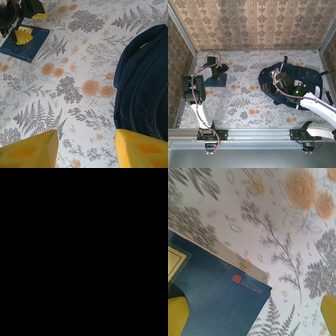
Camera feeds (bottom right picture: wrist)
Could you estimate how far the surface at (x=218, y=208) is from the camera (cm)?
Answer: Its depth is about 10.3 cm.
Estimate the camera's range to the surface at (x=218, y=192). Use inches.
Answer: Its depth is about 4.0 in.
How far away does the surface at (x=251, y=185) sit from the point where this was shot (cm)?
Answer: It's about 11.3 cm away.
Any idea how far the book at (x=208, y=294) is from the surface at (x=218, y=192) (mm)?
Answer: My estimate is 76 mm.
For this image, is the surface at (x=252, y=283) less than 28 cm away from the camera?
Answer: yes
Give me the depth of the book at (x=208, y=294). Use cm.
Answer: Maybe 9.9 cm.
